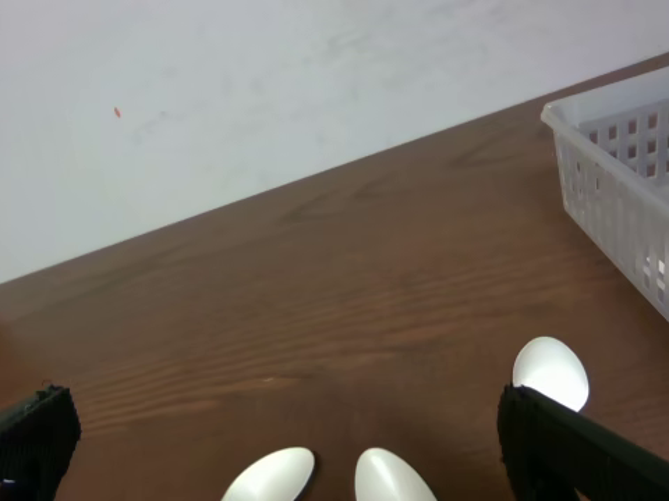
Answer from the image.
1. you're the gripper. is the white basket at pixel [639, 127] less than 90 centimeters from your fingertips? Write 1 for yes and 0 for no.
1
